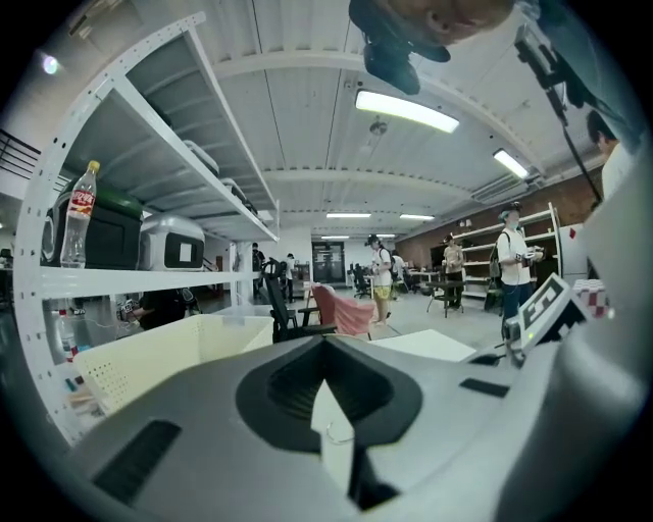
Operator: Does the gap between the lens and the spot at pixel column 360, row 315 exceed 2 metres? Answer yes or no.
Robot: no
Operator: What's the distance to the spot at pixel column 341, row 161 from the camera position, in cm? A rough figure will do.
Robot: I'd estimate 239 centimetres.
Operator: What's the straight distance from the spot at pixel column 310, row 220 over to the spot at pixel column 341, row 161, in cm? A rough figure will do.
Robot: I'd say 245 centimetres.
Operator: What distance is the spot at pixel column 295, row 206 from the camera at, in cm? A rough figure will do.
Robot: About 419 centimetres from the camera.
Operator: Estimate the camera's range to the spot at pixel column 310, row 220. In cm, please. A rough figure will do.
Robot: Somewhere near 468 centimetres.
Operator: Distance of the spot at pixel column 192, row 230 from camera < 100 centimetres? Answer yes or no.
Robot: yes
